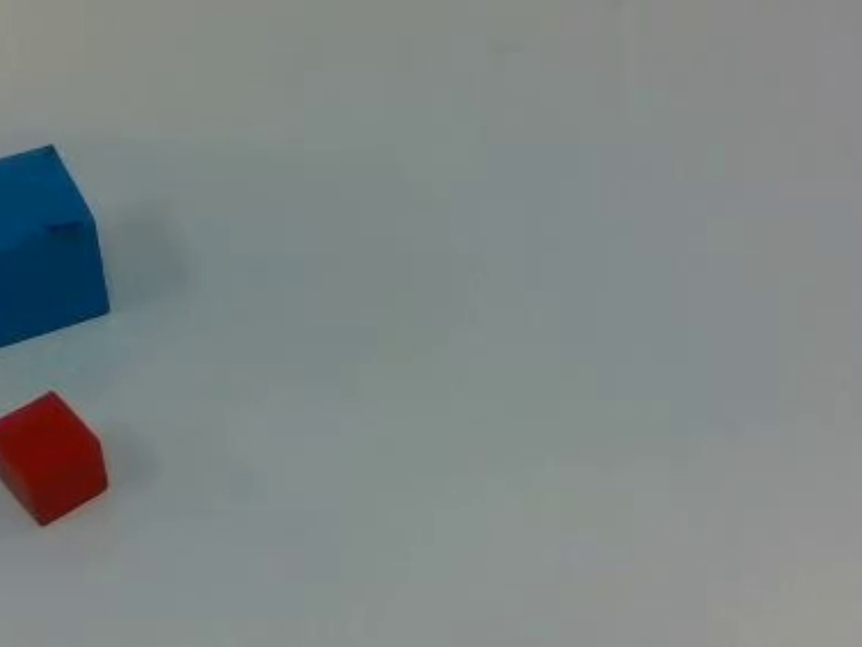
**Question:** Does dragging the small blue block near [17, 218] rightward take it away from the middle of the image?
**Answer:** no

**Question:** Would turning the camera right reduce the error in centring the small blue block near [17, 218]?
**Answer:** no

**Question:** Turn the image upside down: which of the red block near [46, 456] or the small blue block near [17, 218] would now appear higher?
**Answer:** the red block

